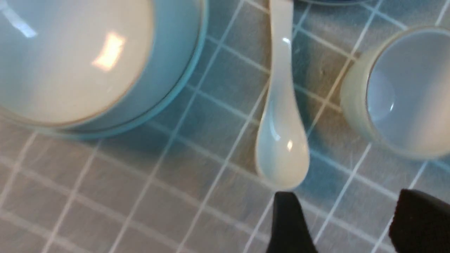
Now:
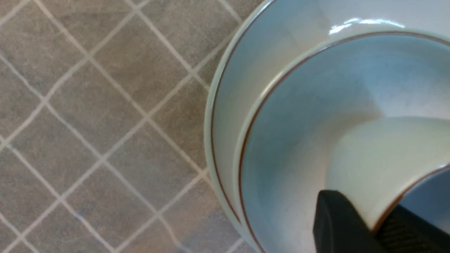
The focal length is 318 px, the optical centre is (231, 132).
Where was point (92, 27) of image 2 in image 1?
out of view
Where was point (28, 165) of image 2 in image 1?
out of view
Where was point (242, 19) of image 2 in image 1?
out of view
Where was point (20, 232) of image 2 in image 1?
out of view
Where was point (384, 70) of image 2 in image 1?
out of view
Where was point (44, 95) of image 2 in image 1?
out of view
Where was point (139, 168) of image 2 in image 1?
out of view
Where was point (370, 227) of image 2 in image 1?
on the gripper
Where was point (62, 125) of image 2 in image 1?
out of view
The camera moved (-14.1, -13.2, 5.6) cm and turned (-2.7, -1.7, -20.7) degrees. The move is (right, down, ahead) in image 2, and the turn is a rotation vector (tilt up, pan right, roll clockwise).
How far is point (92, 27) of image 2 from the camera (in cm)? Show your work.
Match in image 1: out of view, so can't triangulate
Depth by eye ≈ 18.7 cm
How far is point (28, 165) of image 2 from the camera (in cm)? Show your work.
Match in image 1: out of view, so can't triangulate
Depth by eye ≈ 20.1 cm
